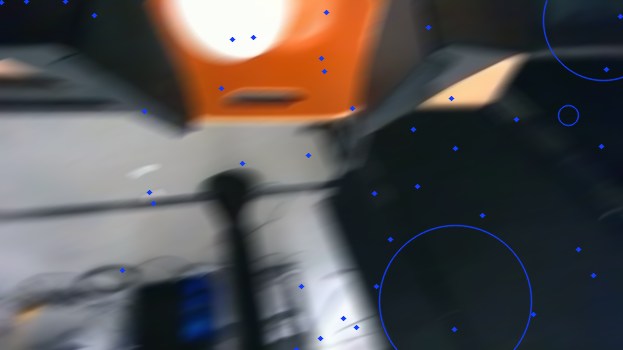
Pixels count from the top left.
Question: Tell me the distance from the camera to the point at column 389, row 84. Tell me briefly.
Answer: The depth is 80 millimeters.

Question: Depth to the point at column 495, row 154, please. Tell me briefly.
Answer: 833 millimeters, roughly.

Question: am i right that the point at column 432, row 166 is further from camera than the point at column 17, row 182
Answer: no

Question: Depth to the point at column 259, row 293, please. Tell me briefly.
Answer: 1203 millimeters or so.

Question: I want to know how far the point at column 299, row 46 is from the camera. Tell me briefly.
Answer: 237 millimeters, roughly.

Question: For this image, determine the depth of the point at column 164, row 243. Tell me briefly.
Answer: It's about 1768 millimeters away.

